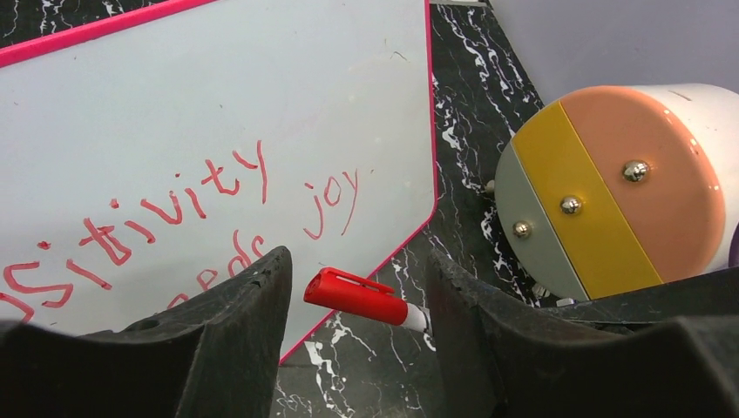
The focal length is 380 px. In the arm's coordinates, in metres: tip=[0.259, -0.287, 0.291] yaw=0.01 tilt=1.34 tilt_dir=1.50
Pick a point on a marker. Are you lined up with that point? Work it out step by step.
Marker: pixel (342, 292)
Where the gripper would land if it went straight down: (272, 341)
Gap right in the image ≈ -0.005 m (measured parallel to the ground, though from here the point appears right of the landing spot)
Gap up in the image ≈ -0.014 m (measured parallel to the ground, though from here the point appears above the landing spot)
Image right, in the arm's axes = (cos(yaw), sin(yaw)) = (cos(0.01), sin(0.01)) = (1.000, 0.010)
Image up, in the arm's axes = (-sin(yaw), cos(yaw)) = (-0.010, 1.000)
Move = gap right · image right + gap up · image up = -0.005 · (1.000, 0.010) + (-0.014) · (-0.010, 1.000) = (-0.005, -0.014) m
Target = tip + move = (0.259, -0.287) + (-0.005, -0.014) = (0.254, -0.301) m
Length of the move = √((-0.005)² + (-0.014)²) = 0.015 m
Lined up (within 0.02 m)? 0.015 < 0.02, so yes
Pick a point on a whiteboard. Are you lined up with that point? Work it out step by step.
Whiteboard: pixel (216, 138)
Where the gripper would land if it went straight down: (272, 341)
Gap right in the image ≈ -0.067 m
Gap up in the image ≈ 0.094 m
Image right, in the arm's axes = (cos(yaw), sin(yaw)) = (cos(0.01), sin(0.01)) = (1.000, 0.010)
Image up, in the arm's axes = (-sin(yaw), cos(yaw)) = (-0.010, 1.000)
Move = gap right · image right + gap up · image up = -0.067 · (1.000, 0.010) + 0.094 · (-0.010, 1.000) = (-0.068, 0.093) m
Target = tip + move = (0.259, -0.287) + (-0.068, 0.093) = (0.191, -0.194) m
Length of the move = √((-0.068)² + 0.093²) = 0.115 m
Lined up (within 0.02 m)? 0.115 ≥ 0.02, so no
